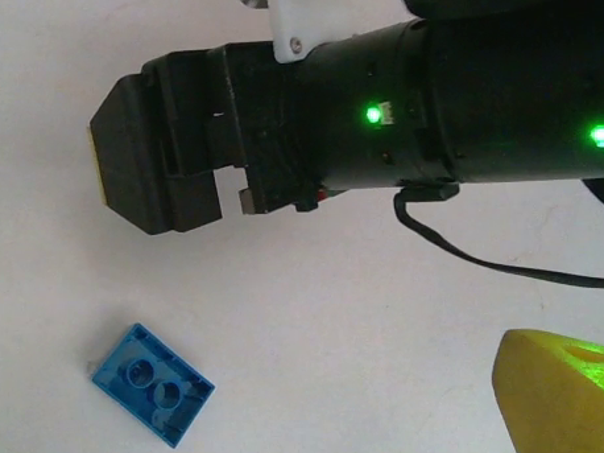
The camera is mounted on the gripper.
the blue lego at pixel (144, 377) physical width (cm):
3
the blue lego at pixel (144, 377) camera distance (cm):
23
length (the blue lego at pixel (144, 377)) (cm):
5
